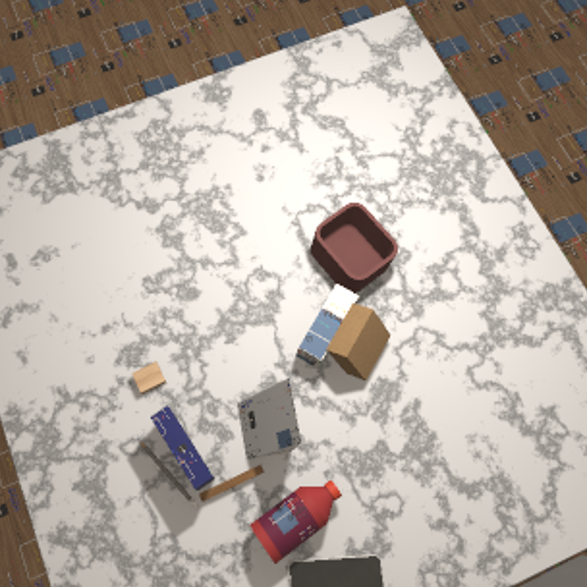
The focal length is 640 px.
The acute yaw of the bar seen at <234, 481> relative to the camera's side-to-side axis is 26 degrees.
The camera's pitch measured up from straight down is 18 degrees.
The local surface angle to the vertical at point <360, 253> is 89 degrees.
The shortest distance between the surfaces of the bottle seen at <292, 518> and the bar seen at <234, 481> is 0.054 m.
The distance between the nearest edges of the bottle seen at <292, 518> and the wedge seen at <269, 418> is 0.057 m.
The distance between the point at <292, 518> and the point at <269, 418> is 0.155 m.
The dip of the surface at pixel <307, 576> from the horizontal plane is 0 degrees.
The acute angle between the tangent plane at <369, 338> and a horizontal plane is 53 degrees.
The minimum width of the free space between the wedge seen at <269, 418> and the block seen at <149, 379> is 0.129 m.
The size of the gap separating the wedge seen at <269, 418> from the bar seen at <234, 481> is 0.012 m.
